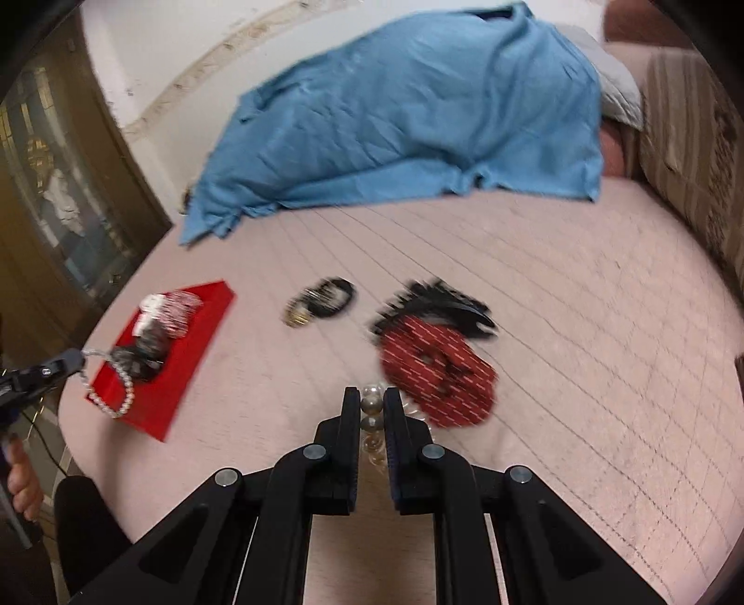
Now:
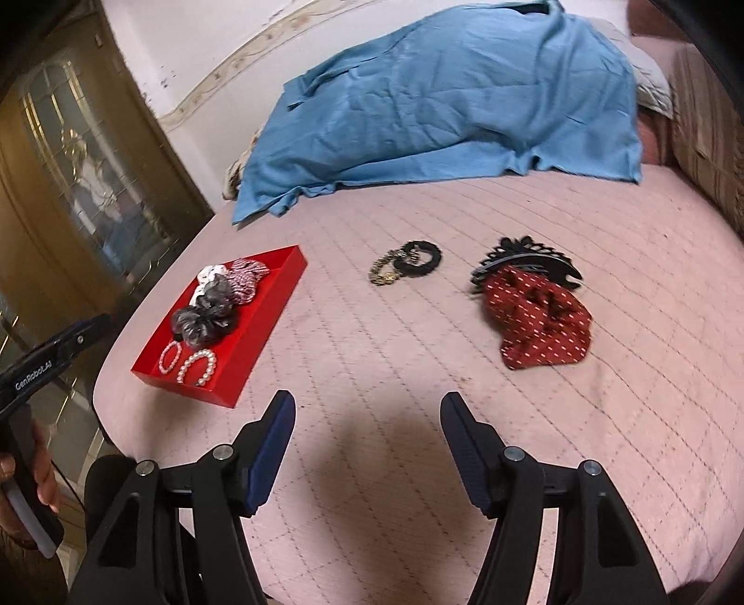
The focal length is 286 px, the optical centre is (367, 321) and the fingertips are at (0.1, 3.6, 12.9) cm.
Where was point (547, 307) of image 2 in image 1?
[441, 367]
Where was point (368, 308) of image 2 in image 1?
[278, 351]
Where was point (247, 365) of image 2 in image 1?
[172, 403]
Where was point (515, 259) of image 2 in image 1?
[422, 308]
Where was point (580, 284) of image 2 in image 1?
[493, 333]
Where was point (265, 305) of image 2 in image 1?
[191, 343]
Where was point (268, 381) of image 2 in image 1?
[188, 420]
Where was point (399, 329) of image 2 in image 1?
[301, 377]
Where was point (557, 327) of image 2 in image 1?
[450, 390]
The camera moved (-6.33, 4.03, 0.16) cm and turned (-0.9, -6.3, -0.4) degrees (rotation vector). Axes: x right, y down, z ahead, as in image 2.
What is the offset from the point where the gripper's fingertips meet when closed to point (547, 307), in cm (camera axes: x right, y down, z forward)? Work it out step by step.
In image 1: (441, 367)
Lens distortion: too large to triangulate
Depth by eye ≈ 18.5 cm
Right of the camera ≈ 13.6 cm
Down from the camera ≈ -1.1 cm
From the fingertips = (right, down, depth) - fingertips = (13.6, -1.1, 18.5) - (0.1, 3.6, 12.9) = (13.5, -4.7, 5.6) cm
Would the fingertips close on that exact spot? no
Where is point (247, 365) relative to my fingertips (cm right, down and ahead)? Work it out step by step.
In image 1: (172, 403)
Lens distortion: too large to triangulate
Depth by eye ≈ 28.3 cm
Right of the camera ≈ -12.8 cm
Down from the camera ≈ 4.7 cm
From the fingertips = (right, down, depth) - fingertips = (-12.8, 4.7, 28.3) - (0.1, 3.6, 12.9) = (-12.9, 1.1, 15.4) cm
Would the fingertips close on that exact spot? no
